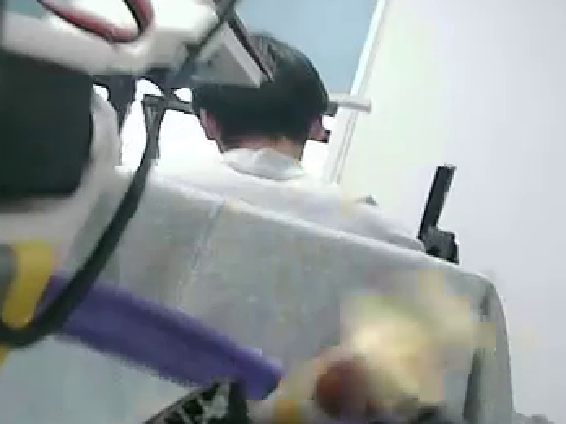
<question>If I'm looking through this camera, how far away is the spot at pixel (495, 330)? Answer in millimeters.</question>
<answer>584 mm from the camera.</answer>
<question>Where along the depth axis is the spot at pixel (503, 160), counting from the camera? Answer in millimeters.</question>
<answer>Estimated at 2044 mm.</answer>
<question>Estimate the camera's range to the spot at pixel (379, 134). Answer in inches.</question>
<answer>About 85.2 in.</answer>
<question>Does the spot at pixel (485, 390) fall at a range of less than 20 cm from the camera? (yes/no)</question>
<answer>no</answer>
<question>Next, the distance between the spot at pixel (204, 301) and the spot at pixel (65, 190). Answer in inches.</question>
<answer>That's roughly 17.4 in.</answer>
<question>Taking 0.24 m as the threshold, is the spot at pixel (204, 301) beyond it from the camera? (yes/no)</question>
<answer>yes</answer>
